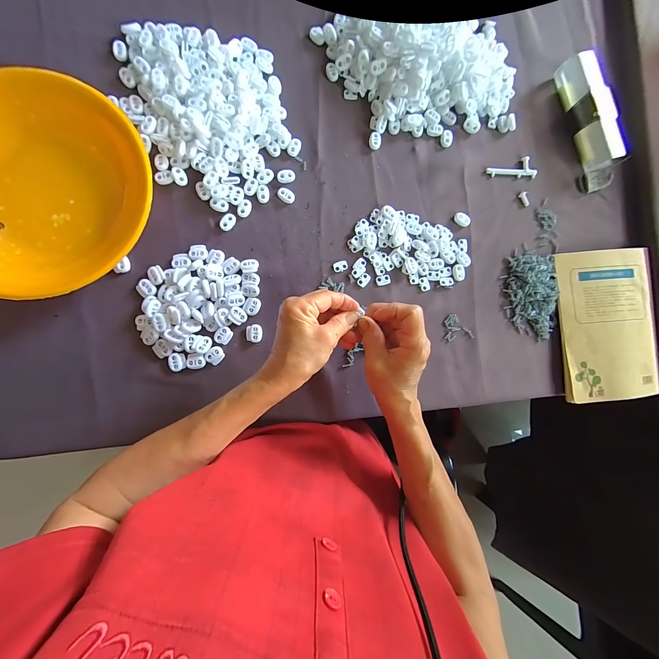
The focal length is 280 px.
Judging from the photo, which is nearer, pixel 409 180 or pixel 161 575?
pixel 161 575

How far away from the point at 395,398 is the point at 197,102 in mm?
417

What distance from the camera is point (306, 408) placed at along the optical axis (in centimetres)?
35.5

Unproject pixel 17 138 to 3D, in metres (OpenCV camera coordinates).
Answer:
(-0.354, -0.216, 0.319)

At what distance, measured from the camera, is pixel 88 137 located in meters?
0.314

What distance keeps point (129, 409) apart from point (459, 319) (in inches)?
16.94

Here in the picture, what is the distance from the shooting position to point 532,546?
0.598 meters

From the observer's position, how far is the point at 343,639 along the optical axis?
0.169 m

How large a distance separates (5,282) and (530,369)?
0.641 metres

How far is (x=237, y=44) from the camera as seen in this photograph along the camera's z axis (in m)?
0.360

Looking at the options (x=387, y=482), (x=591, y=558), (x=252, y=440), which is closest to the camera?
(x=252, y=440)

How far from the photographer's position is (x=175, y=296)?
1.074 feet

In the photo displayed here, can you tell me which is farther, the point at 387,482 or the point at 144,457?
the point at 387,482

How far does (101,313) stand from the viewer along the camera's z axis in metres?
0.332

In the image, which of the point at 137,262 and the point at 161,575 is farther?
the point at 137,262

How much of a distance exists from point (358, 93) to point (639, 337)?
0.522m

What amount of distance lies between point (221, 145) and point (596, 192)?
53.7cm

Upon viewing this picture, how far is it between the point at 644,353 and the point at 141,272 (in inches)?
27.02

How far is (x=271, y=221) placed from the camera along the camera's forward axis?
36.3 centimetres

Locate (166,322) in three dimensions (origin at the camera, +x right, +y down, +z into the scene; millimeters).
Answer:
(-191, -9, 329)

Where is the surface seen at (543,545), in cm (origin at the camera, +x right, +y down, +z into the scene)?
(43.7, 44.2, 57.4)

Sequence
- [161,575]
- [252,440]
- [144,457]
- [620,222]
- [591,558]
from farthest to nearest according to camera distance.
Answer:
[591,558] > [620,222] > [252,440] > [144,457] > [161,575]

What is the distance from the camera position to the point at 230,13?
367 millimetres
